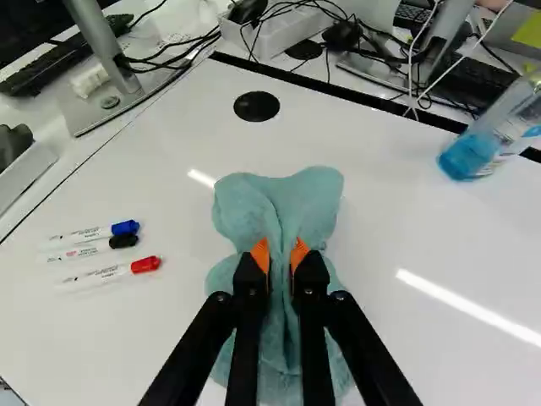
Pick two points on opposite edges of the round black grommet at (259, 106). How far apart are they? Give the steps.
Real span ≈ 9.0 cm
Opposite edges: (233, 106), (280, 106)
Span in the image = 280 - 233 = 47 px
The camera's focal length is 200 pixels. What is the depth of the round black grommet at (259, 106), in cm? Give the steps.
Depth = focal length · real span / span in the image = 200 · 9.0 / 47 = 38.3 cm
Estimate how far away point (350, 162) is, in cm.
33.0
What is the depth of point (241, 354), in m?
0.092
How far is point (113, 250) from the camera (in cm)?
26.1
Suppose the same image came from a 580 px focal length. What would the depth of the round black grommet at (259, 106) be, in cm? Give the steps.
Depth = focal length · real span / span in the image = 580 · 9.0 / 47 = 111.1 cm
